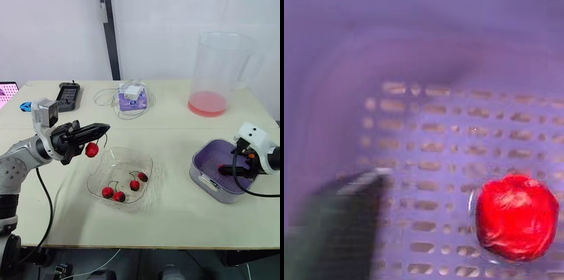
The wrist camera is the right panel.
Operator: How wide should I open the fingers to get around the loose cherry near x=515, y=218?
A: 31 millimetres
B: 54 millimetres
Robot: A: 31 millimetres
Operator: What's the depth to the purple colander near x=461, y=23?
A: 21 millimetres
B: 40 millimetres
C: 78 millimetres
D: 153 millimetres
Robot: D: 153 millimetres
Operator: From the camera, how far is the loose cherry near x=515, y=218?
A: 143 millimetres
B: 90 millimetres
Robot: A: 143 millimetres
